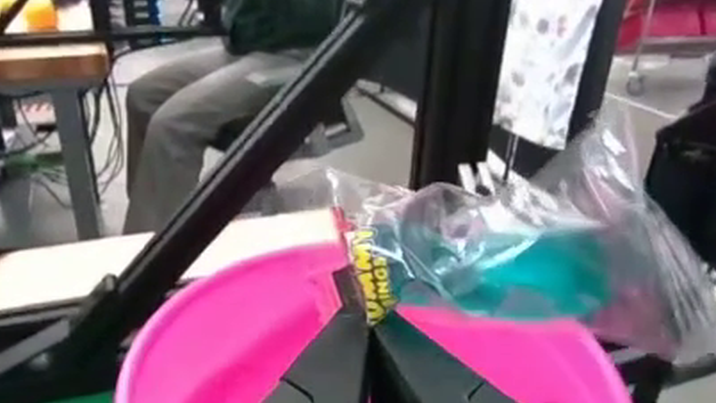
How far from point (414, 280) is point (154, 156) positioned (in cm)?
171.9

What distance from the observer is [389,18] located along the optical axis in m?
0.293

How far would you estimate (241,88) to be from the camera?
5.493 ft

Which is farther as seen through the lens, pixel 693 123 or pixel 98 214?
pixel 98 214

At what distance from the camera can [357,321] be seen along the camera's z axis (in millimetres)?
95

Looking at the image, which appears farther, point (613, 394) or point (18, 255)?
point (18, 255)

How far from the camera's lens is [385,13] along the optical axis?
291mm

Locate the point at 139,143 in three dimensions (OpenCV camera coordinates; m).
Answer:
(-0.686, -0.181, 1.780)

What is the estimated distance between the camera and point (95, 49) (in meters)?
1.192

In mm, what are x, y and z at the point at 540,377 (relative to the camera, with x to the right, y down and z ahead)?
(60, 58, 191)

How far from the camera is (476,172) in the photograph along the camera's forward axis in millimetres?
346

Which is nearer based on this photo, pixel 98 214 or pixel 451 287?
pixel 451 287

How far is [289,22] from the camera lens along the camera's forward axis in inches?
62.90

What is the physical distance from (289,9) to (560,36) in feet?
4.424

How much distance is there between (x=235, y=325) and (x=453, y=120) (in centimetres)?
17.6

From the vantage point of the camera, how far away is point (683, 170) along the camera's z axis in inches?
18.37

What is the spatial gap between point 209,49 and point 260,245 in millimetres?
1381

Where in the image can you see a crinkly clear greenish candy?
[512, 259]
